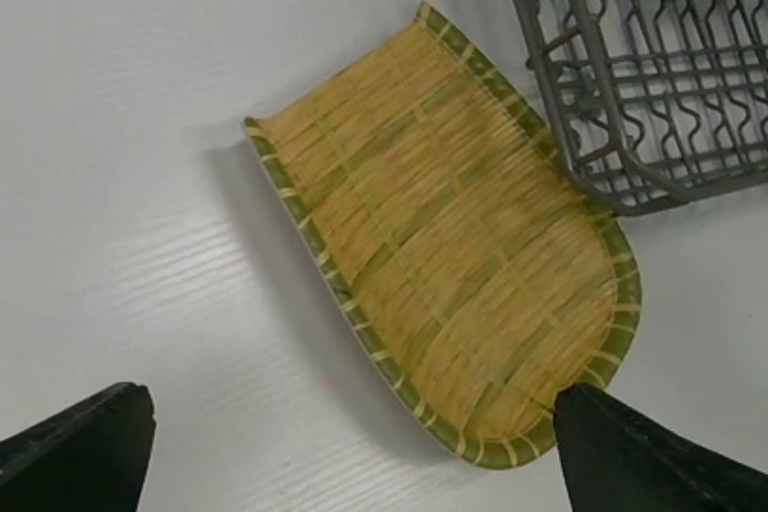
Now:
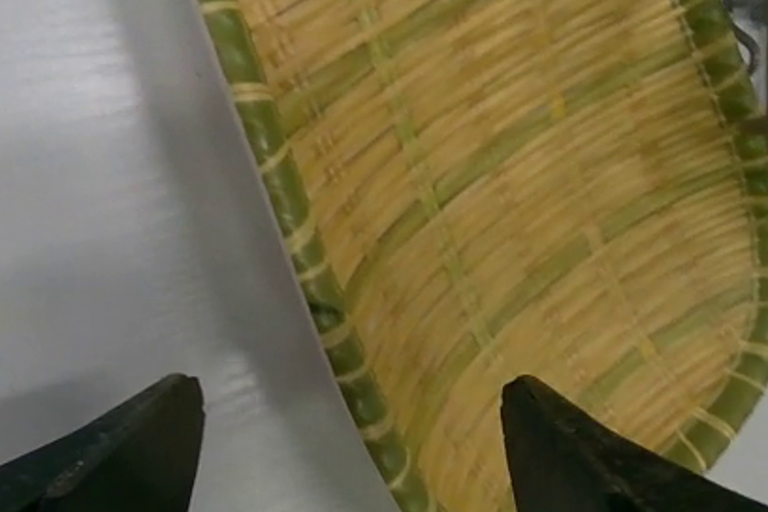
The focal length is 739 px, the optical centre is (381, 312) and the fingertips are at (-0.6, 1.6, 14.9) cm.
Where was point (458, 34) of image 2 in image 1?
[389, 154]
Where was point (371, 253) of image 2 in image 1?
[363, 270]
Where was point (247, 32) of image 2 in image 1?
[283, 167]
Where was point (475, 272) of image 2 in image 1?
[429, 282]
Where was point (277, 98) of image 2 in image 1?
[301, 194]
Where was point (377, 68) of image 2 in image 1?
[349, 176]
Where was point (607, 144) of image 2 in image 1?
[494, 200]
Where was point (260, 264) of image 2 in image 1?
[307, 288]
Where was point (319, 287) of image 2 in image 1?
[336, 280]
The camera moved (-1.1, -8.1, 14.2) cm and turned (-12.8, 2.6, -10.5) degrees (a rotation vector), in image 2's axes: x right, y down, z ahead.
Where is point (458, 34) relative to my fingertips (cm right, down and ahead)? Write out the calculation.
Same point in image 1: (389, 154)
Lens distortion: small
With the camera's turn undone = (389, 154) rotated by (12.8, -2.6, 10.5) degrees = (402, -28)
Parallax in y = -28 - 34 = -62 px
Pixels from centre = -28 - 312 = -340 px
Depth = (focal length * move down - pixels from centre * move ahead) / parallax = (739 * (-8.1) - (-340) * 14.2) / (-62) = (-5985.9 - (-4828)) / (-62) = -1157.9 / (-62) = 18.7 cm
Right of the camera = (x - centre x) * depth / focal length = (458 - 381) * 18.7 / 739 = 1.9 cm
Down from the camera = (y - centre y) * depth / focal length = (34 - 312) * 18.7 / 739 = -7.0 cm
Offset = (right, down, depth) - fingertips = (1.9, -7.0, 18.7) - (-0.6, 1.6, 14.9) = (2.5, -8.6, 3.8) cm
Would the fingertips close on that exact spot? no
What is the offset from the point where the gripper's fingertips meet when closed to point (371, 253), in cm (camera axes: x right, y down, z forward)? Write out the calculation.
Same point in image 1: (363, 270)
Lens distortion: small
With the camera's turn undone = (363, 270) rotated by (12.8, -2.6, 10.5) degrees = (352, 94)
Parallax in y = 94 - 253 = -159 px
Pixels from centre = 94 - 312 = -218 px
Depth = (focal length * move down - pixels from centre * move ahead) / parallax = (739 * (-8.1) - (-218) * 14.2) / (-159) = (-5985.9 - (-3095.6)) / (-159) = -2890.3 / (-159) = 18.2 cm
Right of the camera = (x - centre x) * depth / focal length = (371 - 381) * 18.2 / 739 = -0.2 cm
Down from the camera = (y - centre y) * depth / focal length = (253 - 312) * 18.2 / 739 = -1.5 cm
Offset = (right, down, depth) - fingertips = (-0.2, -1.5, 18.2) - (-0.6, 1.6, 14.9) = (0.4, -3.1, 3.3) cm
Would the fingertips close on that exact spot? no
